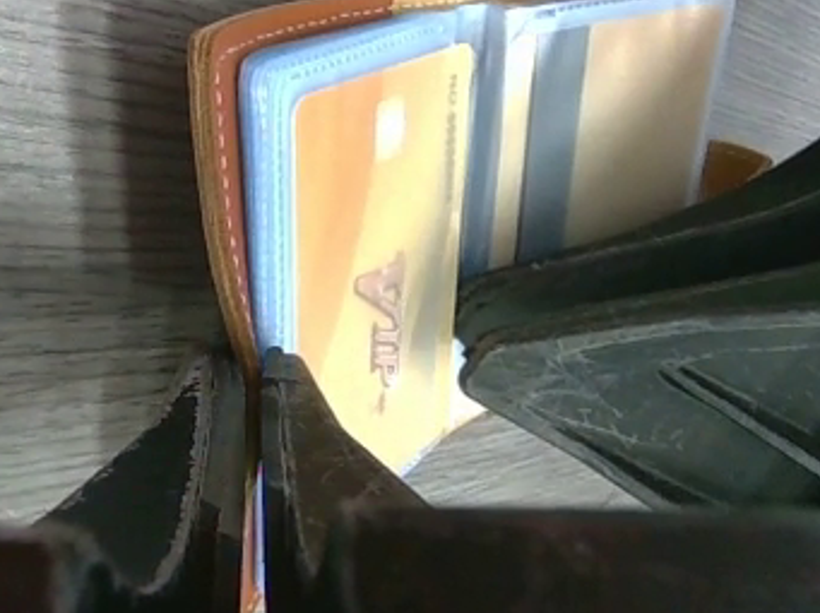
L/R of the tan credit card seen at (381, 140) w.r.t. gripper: right
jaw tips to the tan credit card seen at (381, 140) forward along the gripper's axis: 4 centimetres
